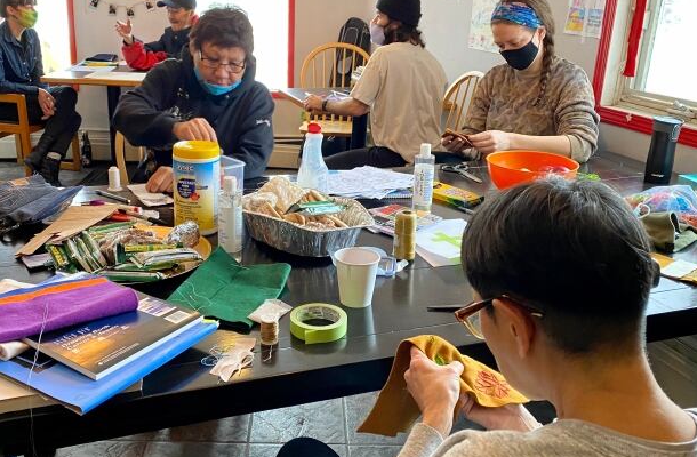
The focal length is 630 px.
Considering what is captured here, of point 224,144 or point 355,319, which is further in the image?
point 224,144

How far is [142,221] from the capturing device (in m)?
1.44

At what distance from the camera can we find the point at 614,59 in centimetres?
248

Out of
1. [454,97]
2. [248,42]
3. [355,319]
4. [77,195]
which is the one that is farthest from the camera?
[454,97]

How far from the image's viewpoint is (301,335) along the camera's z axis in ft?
3.40

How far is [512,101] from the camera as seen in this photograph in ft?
7.76

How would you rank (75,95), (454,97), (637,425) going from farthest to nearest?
1. (75,95)
2. (454,97)
3. (637,425)

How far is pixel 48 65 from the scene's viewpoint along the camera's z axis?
463 cm

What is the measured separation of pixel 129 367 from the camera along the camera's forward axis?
34.5 inches

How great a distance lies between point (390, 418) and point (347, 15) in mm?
4287

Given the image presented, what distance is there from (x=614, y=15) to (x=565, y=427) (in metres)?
2.16

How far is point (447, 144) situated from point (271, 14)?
3139 mm

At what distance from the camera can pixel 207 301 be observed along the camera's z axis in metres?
1.11

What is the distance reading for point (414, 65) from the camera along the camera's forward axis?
2.74 meters

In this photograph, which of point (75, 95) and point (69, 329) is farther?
point (75, 95)

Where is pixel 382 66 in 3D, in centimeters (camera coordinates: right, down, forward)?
(15, -71, 275)

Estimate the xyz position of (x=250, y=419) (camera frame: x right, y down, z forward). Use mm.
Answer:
(-315, 614, 2029)

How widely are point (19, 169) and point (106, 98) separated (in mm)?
812

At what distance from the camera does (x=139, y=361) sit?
89 cm

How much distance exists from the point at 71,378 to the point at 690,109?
2210 mm

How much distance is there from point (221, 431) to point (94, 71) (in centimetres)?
297

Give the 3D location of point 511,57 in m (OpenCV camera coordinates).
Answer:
(0.58, -0.61, 2.24)

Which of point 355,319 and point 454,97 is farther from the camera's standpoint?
point 454,97
